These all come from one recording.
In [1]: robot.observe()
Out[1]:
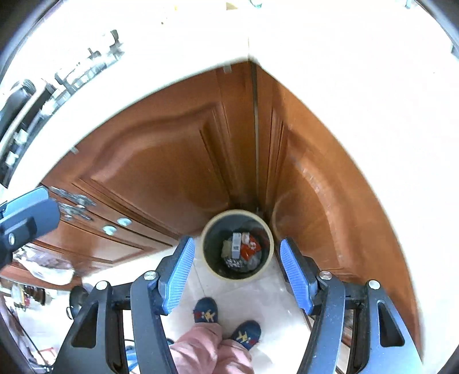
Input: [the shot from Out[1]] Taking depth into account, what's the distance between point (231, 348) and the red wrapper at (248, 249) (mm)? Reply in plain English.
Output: They're about 391 millimetres apart.
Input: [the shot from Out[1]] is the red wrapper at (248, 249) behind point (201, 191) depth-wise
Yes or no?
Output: yes
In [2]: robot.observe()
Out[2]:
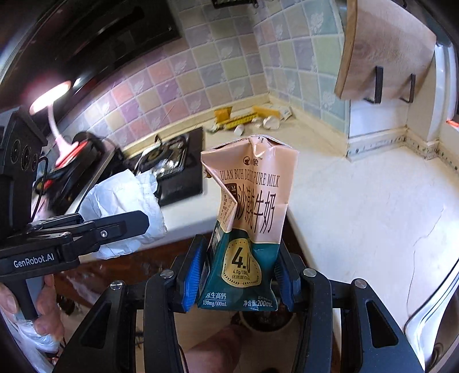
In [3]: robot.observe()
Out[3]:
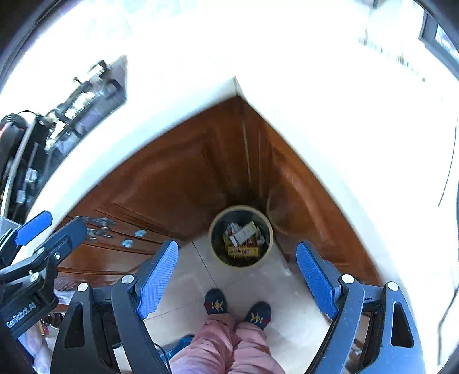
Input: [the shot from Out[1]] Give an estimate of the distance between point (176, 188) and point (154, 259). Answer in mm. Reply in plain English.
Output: The distance is about 542 millimetres.
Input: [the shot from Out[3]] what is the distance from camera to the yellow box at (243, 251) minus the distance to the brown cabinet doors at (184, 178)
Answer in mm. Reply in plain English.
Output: It's 361 millimetres deeper.
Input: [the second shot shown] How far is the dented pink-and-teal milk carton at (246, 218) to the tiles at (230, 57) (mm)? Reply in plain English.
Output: roughly 753 millimetres
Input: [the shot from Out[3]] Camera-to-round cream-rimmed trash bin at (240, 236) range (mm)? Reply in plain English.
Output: 770 millimetres from the camera.
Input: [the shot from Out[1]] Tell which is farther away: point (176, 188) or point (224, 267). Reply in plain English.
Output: Point (224, 267) is further.
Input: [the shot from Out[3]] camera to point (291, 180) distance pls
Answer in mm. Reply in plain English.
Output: 275 millimetres or so.
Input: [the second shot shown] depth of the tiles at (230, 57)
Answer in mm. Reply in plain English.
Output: The depth is 559 millimetres.
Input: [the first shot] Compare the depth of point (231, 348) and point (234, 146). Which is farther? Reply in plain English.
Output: Probably point (231, 348).
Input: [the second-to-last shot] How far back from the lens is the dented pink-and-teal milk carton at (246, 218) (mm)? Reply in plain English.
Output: 88 millimetres from the camera.
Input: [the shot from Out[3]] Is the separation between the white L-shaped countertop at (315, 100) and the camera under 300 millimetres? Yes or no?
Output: yes
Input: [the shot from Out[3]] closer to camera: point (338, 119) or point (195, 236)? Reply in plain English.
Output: Looks like point (338, 119).
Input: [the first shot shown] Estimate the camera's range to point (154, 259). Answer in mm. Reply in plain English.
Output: It's about 742 millimetres away.
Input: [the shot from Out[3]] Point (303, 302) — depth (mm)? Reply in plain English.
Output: Estimated at 699 millimetres.
